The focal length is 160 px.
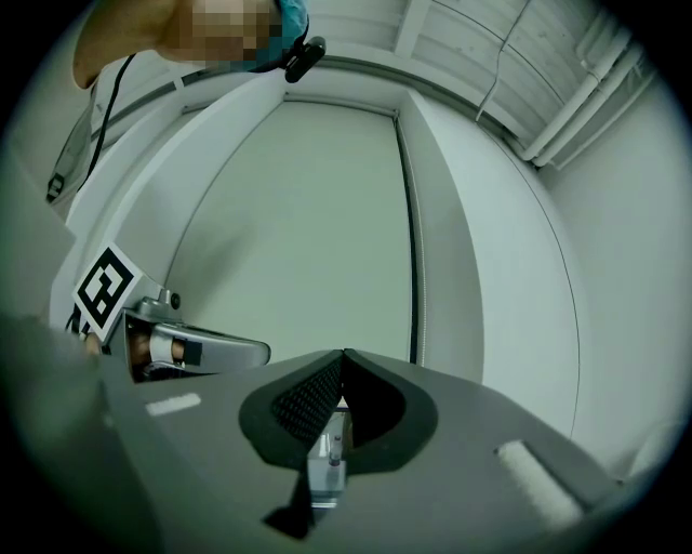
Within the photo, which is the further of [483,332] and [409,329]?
[409,329]

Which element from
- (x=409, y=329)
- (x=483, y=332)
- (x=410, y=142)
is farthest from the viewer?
(x=410, y=142)

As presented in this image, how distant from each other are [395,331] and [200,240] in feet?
2.001

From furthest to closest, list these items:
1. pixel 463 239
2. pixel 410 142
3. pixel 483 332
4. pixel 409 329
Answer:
pixel 410 142
pixel 409 329
pixel 463 239
pixel 483 332

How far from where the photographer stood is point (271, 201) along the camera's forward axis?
17.97 inches

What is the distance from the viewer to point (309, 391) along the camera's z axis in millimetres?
66

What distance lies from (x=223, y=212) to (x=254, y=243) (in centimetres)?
17.2

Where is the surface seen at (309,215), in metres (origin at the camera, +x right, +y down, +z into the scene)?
(-0.113, -0.173, 0.463)

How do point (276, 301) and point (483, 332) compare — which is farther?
point (276, 301)

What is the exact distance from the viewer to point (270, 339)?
34.4 centimetres

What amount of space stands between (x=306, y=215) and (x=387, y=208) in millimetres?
270

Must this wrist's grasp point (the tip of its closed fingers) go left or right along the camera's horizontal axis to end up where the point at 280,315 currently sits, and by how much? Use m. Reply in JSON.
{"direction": "left", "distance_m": 0.152}

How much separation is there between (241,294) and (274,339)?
0.137m

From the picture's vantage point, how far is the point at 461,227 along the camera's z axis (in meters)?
0.313

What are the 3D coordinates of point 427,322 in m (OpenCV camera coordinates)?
(0.212, 0.130, 0.398)

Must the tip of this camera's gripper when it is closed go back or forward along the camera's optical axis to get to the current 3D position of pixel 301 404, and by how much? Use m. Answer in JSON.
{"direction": "back", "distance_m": 0.046}

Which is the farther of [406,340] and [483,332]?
[406,340]

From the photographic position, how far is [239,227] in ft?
1.357

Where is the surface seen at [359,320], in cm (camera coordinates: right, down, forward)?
(2.9, 11.6, 39.6)

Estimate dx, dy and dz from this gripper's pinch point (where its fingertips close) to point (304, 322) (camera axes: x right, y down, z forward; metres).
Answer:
(-0.096, 0.063, 0.264)

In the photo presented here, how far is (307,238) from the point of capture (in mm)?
439

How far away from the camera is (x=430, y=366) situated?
0.346 m

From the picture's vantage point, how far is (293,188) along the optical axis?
0.485 metres

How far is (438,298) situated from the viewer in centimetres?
37.1

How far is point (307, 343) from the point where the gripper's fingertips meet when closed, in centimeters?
28.7

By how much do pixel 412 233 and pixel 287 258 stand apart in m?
0.399

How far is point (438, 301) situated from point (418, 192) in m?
0.389
